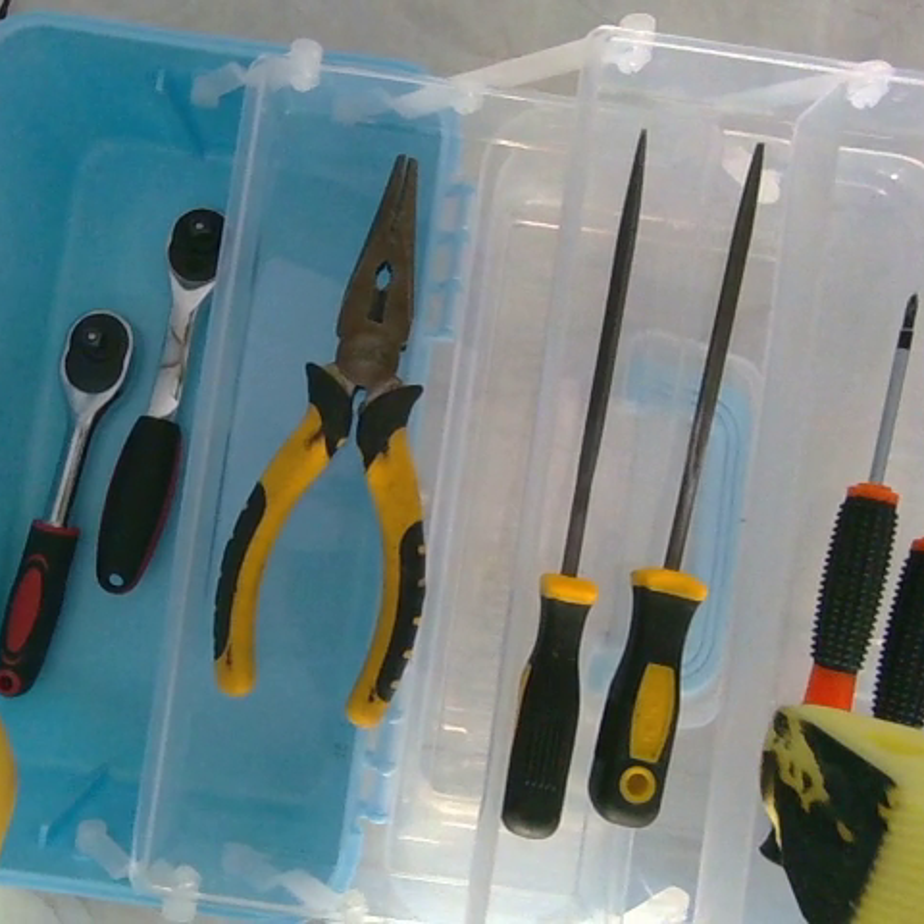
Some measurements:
the thin dark shaft at (740, 245) distance from fingertips: 163 mm
approach-axis distance from the gripper tips to the tool kit case at (183, 797): 79 mm
the small ratchet wrench at (95, 366) lateral side vs the fingertips: Left
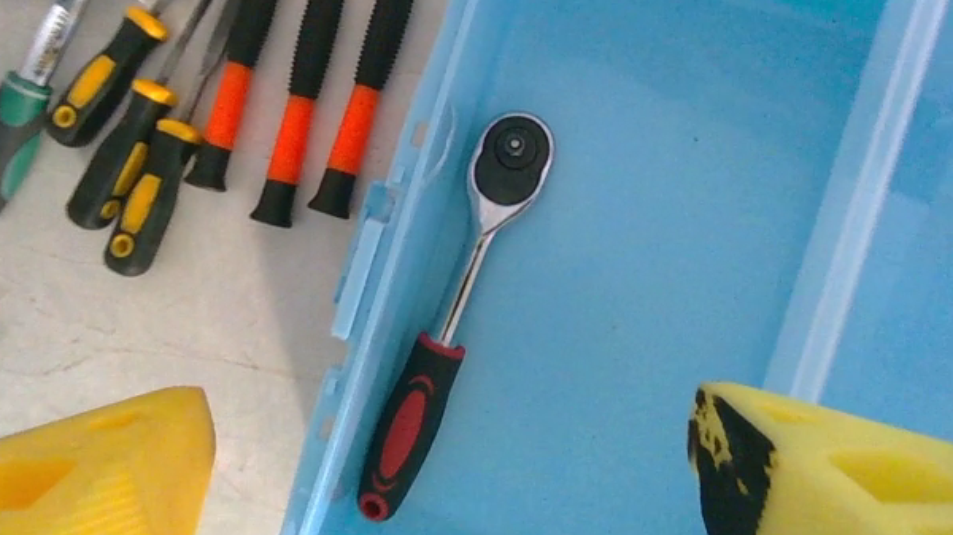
the blue case at (740, 221) distance from fingertips: 162 mm
approach-axis distance from the gripper tips to the red-and-black handle at (416, 404): 89 mm
